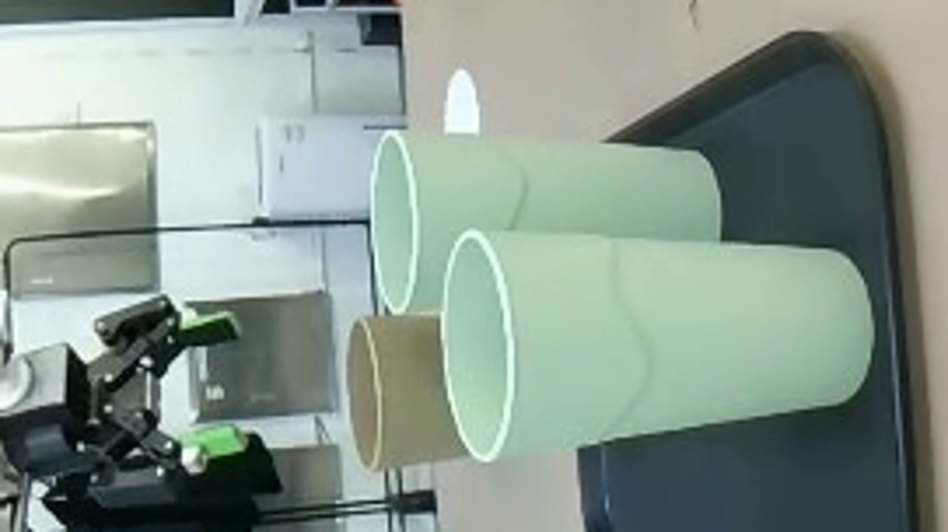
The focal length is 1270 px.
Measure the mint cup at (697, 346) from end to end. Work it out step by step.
Actual size ≈ 17.1 cm
Edges: (446, 346), (872, 346)
Apparent size = 872 − 446 = 426 px
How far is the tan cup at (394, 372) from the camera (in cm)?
67.3
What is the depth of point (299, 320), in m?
4.271
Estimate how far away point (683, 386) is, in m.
0.469
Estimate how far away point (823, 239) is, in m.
0.522
